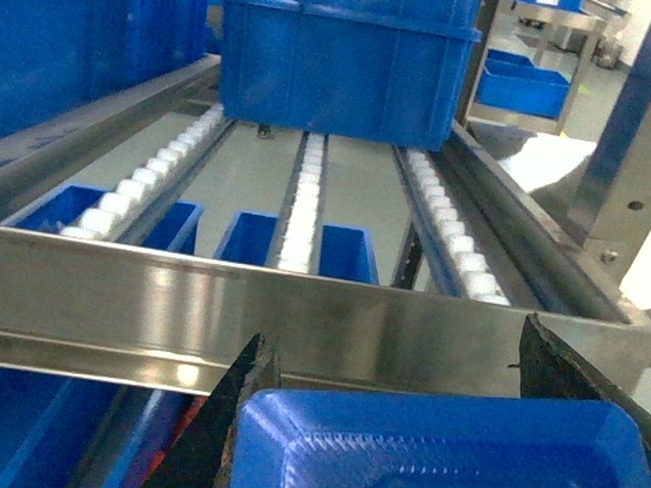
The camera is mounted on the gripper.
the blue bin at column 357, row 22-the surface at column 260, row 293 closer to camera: the surface at column 260, row 293
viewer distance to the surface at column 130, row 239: 44.1 centimeters
